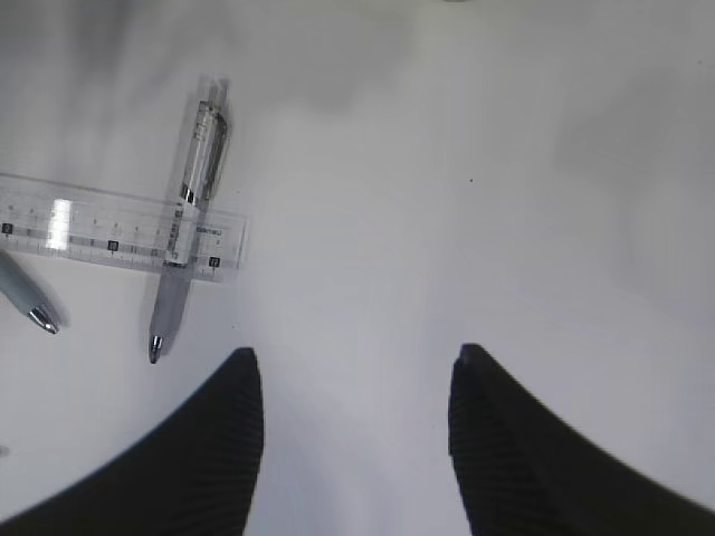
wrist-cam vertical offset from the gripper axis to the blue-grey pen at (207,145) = 4 millimetres up.
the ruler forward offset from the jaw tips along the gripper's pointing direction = 159 millimetres.
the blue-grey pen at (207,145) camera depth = 280 millimetres.
